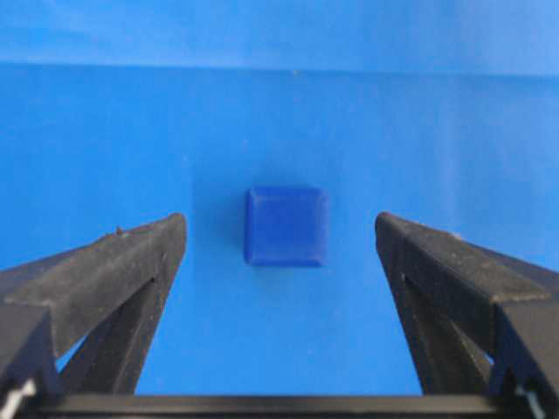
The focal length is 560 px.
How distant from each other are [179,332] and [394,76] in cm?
18.1

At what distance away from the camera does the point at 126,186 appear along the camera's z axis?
299mm

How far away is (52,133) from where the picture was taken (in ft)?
0.97

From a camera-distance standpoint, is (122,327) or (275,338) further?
(275,338)

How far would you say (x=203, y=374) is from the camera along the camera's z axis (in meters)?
0.30

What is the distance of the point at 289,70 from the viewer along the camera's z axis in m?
0.30

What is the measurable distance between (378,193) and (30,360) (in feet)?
0.78

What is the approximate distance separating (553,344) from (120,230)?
0.25 metres

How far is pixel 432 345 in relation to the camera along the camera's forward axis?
0.13m

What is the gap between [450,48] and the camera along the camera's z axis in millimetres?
301

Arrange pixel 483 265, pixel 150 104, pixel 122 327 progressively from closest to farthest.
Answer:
pixel 483 265
pixel 122 327
pixel 150 104

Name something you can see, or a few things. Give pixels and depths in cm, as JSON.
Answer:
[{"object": "blue cloth", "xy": [454, 131], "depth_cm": 30.3}, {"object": "blue block", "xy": [287, 225], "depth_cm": 26.3}]

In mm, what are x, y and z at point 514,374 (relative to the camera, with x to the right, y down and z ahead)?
(39, 26, 87)

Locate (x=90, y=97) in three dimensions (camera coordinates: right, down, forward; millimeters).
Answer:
(-96, -58, 297)

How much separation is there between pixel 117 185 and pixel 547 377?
25.3 centimetres

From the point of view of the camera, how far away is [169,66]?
29.7 centimetres

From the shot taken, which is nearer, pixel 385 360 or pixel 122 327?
pixel 122 327

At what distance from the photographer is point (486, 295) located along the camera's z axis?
0.10 metres
